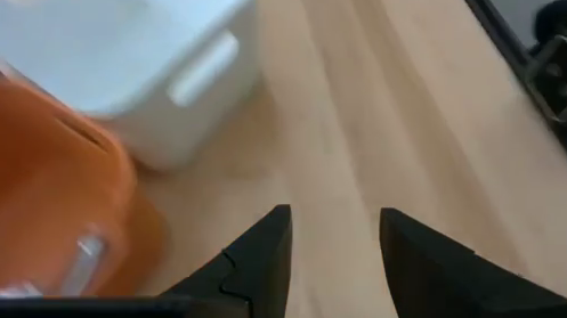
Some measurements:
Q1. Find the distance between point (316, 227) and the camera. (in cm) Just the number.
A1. 23.2

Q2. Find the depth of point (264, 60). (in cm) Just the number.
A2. 30.7

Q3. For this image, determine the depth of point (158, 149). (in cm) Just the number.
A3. 23.9

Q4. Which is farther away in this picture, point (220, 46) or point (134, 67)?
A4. point (134, 67)

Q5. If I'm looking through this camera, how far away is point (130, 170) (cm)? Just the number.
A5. 17.5

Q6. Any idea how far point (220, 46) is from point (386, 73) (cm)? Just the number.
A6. 13.3

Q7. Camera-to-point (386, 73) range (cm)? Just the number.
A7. 28.7

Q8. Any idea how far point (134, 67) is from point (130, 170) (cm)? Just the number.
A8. 17.2

